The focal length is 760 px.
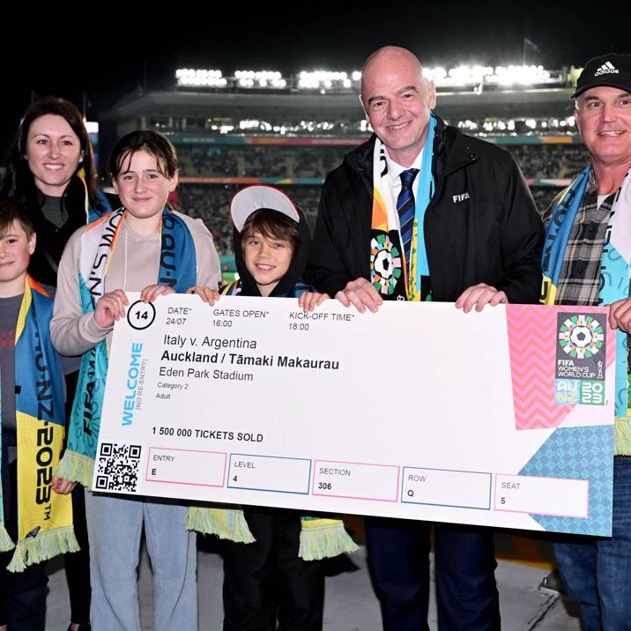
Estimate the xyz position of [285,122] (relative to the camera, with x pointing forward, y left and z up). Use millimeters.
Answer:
(44940, 1804, 11426)

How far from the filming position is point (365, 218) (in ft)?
10.2

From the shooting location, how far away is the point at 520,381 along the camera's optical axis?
2693mm

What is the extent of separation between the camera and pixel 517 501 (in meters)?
2.59

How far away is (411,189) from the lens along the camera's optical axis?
3.07 m

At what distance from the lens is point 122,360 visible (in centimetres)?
308

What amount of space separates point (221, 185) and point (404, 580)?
4148 cm

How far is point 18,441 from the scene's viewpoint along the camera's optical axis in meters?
3.28

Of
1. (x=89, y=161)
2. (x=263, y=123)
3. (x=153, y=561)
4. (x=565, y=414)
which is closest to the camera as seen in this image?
(x=565, y=414)

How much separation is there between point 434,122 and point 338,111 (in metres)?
42.1

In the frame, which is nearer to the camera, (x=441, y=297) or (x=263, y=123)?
(x=441, y=297)

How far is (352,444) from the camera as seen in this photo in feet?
9.19

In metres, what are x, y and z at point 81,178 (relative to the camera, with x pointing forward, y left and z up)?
(3.74, 1.15, 0.68)

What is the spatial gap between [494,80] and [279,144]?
12.9 metres

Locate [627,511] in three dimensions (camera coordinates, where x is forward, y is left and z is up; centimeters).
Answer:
(258, -107, -67)

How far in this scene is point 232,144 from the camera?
42.9m

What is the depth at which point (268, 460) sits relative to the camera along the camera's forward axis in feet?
9.36

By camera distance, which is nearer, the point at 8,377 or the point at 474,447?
the point at 474,447

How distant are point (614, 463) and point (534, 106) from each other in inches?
1695

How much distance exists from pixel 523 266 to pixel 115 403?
1696mm

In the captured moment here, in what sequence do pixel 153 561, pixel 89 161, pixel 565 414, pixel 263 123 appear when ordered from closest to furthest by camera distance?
pixel 565 414 < pixel 153 561 < pixel 89 161 < pixel 263 123

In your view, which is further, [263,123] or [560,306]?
[263,123]

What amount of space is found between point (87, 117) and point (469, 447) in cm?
5193
